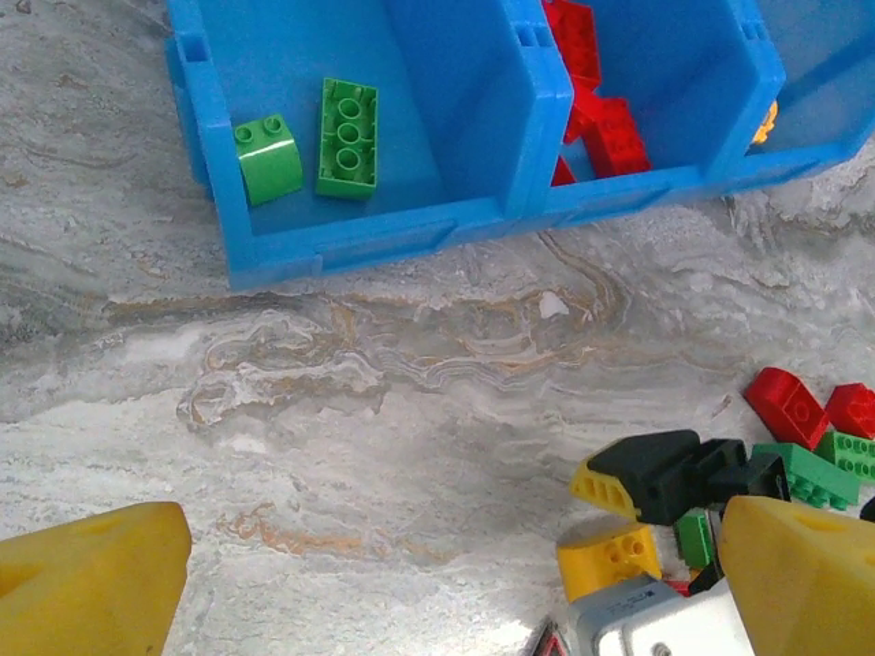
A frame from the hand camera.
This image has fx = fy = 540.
**To bring the yellow brick at (615, 556) to the middle of the view, should the viewport pan left or right? Answer in JSON.**
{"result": "right"}

**Taking x as the pixel column, increasing rightward, which object would argmin over x return: the yellow brick at (615, 556) or the green brick at (347, 135)? Answer in JSON.**
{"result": "the green brick"}

**Sweeping left in the camera image, does the gripper travel toward or away from the green brick at (347, 135)? Answer in JSON.**
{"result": "toward"}

